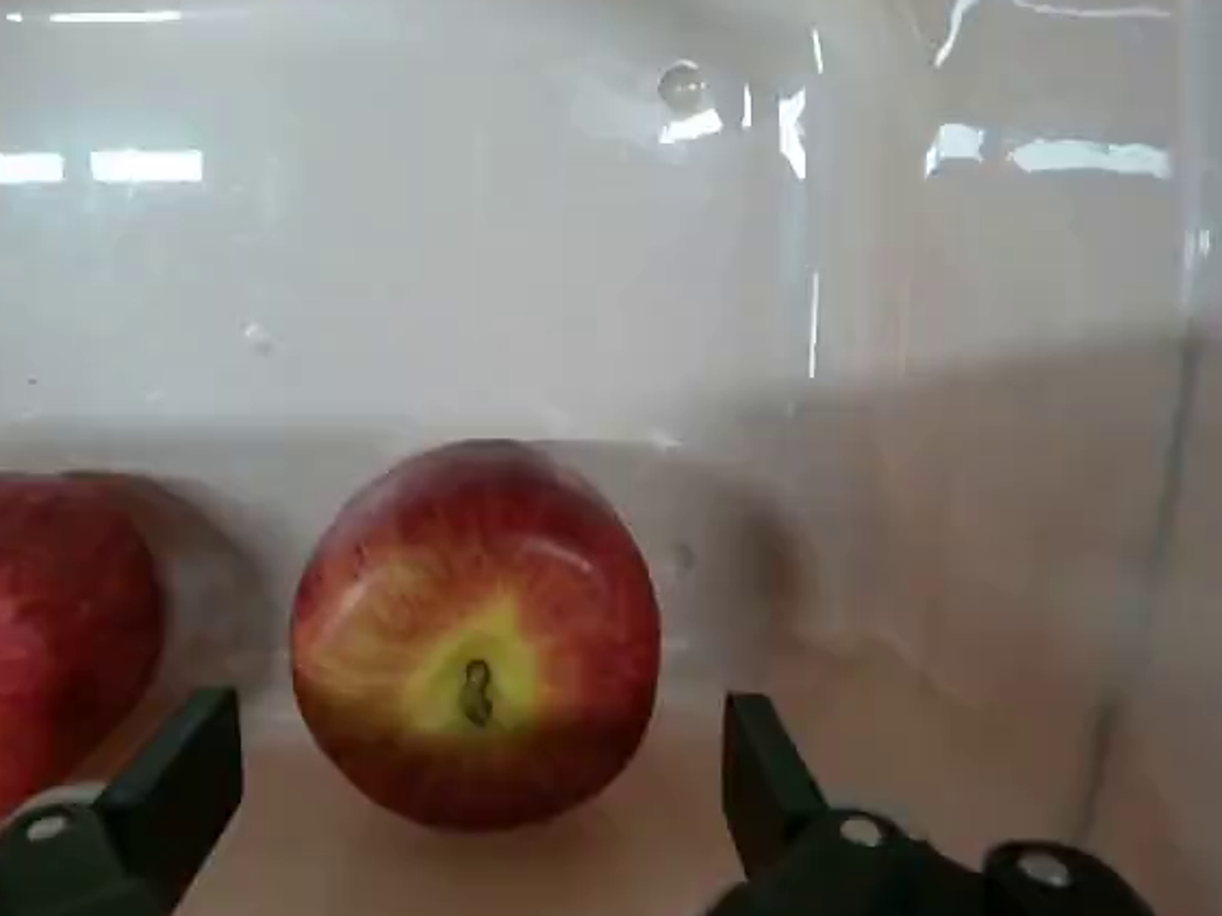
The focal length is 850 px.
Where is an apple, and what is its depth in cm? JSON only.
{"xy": [476, 643], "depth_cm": 14.8}
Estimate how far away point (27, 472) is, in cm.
21.1
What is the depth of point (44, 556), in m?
0.168
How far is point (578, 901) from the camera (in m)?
0.179
